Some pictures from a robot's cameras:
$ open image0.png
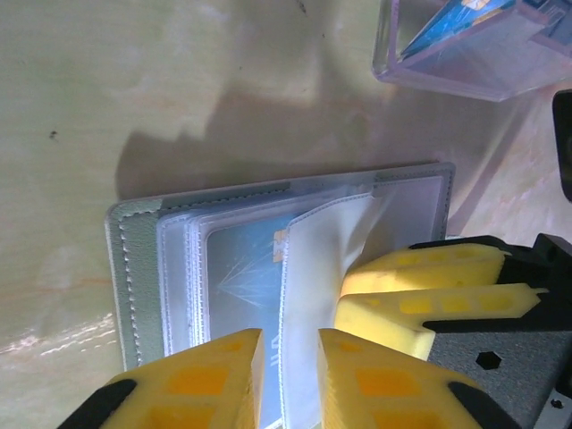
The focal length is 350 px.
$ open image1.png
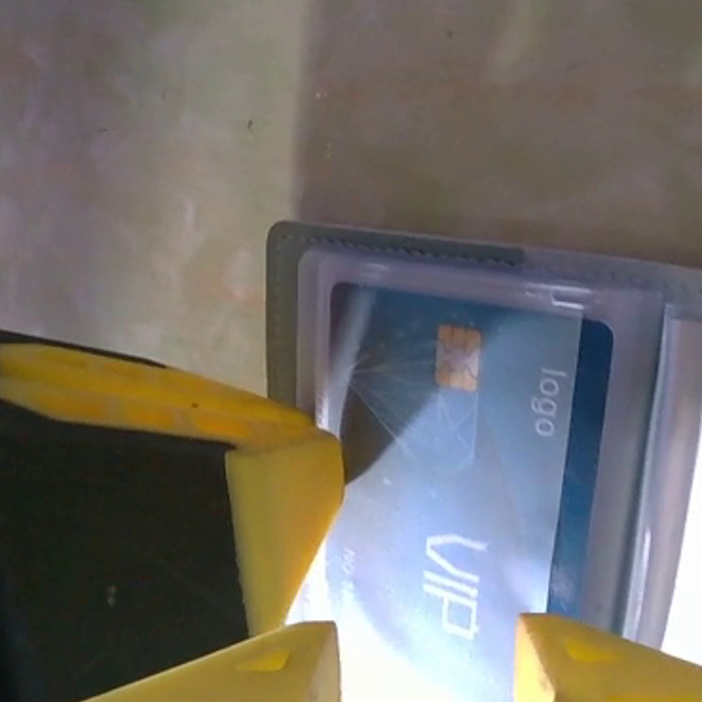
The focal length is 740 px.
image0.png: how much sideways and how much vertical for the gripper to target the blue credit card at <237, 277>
Left by 1.6 centimetres; up by 0.3 centimetres.
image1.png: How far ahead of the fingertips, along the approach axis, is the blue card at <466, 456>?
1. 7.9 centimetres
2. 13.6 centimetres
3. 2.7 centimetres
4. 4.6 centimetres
4
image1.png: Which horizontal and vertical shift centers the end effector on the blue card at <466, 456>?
Right by 0.8 centimetres; up by 0.0 centimetres.
